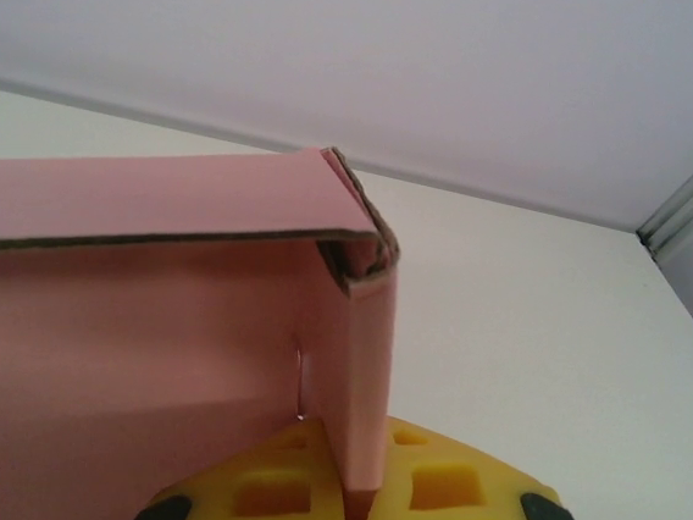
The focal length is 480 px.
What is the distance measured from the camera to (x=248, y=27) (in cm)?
42.4

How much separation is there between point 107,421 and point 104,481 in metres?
0.02

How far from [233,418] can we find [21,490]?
0.05 m

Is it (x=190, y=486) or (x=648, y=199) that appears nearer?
(x=190, y=486)

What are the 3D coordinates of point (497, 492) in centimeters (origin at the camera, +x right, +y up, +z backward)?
(2.0, -3.1, -6.4)

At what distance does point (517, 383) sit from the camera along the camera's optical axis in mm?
364

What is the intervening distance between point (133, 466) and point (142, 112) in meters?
0.43

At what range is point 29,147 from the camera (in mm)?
381

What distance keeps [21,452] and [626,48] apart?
1.818 feet

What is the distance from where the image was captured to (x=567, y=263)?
502mm

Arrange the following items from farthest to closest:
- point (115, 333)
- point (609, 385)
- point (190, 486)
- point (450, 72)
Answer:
point (450, 72) > point (609, 385) > point (115, 333) > point (190, 486)

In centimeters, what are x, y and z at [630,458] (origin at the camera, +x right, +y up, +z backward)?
(20.8, -14.5, -34.7)

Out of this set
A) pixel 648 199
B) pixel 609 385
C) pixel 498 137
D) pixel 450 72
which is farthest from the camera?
pixel 648 199

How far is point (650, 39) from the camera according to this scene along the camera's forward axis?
17.89 inches

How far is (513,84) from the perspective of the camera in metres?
0.48

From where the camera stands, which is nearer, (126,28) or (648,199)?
(126,28)

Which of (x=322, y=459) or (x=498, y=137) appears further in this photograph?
(x=498, y=137)

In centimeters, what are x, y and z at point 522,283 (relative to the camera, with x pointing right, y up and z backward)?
(16.8, -2.3, -45.3)

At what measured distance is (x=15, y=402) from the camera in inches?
4.29

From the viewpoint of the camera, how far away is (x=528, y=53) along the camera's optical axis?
458mm

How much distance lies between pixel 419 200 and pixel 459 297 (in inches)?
5.06

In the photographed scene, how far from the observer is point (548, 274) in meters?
0.48

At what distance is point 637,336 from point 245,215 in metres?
0.49
